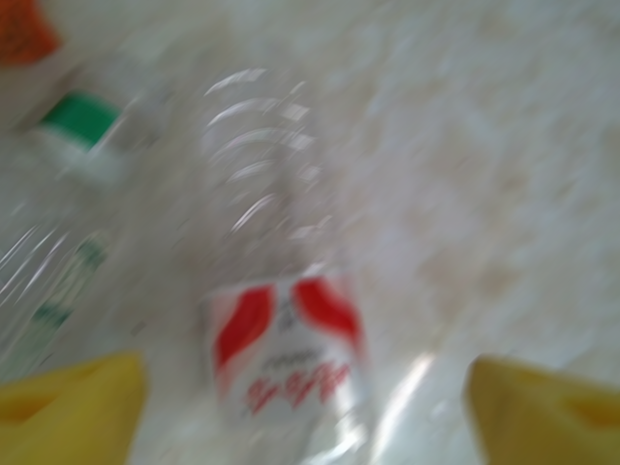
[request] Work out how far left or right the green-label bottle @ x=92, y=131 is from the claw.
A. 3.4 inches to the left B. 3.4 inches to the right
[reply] A.
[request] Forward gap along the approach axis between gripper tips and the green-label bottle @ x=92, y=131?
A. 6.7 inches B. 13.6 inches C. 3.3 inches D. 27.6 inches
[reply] C.
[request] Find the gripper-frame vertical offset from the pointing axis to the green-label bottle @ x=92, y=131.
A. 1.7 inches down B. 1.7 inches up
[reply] B.
